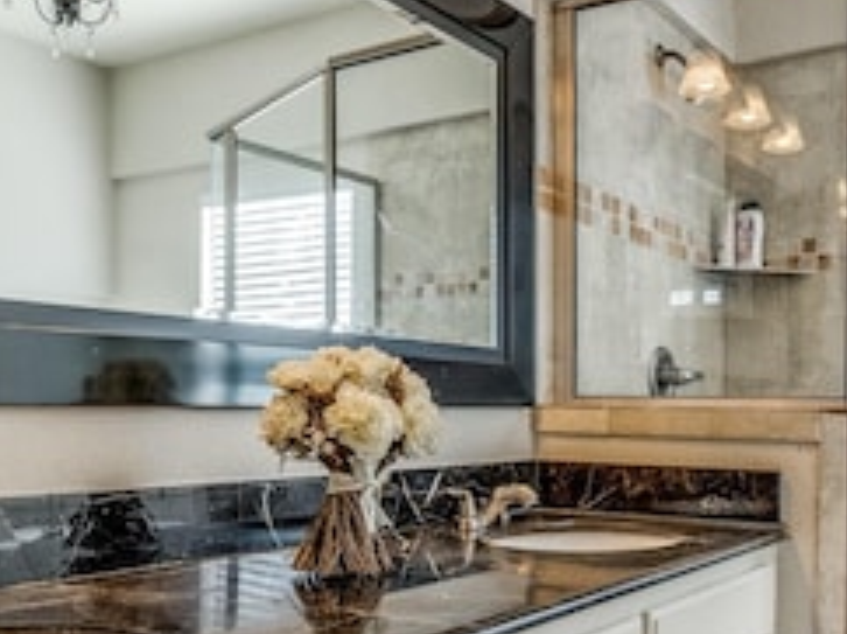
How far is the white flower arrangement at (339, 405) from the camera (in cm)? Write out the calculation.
Edges: (261, 415), (439, 414)
Real size ≈ 23.1 cm
Apparent size = sqrt((439 - 261)^2 + (415 - 414)^2) = 178 px
Focal length ≈ 990 px
Distance = focal length * real size / apparent size = 990 * 23.1 / 178 = 128.5 cm
